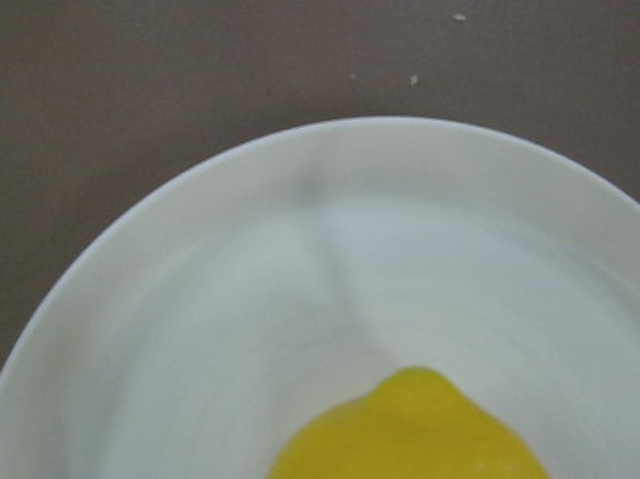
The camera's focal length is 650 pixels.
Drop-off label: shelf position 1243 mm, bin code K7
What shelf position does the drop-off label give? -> 1243 mm
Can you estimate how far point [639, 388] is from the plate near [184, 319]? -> approximately 11.7 centimeters
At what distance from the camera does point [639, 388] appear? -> approximately 16.4 centimeters
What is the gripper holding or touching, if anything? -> Nothing visible; no gripper in view
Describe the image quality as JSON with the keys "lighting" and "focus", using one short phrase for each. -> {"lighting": "dim", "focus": "slightly soft"}
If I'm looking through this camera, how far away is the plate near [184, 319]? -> approximately 16.2 centimeters
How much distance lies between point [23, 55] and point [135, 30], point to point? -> approximately 2.9 centimeters
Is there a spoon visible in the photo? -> No, there is no spoon in view.
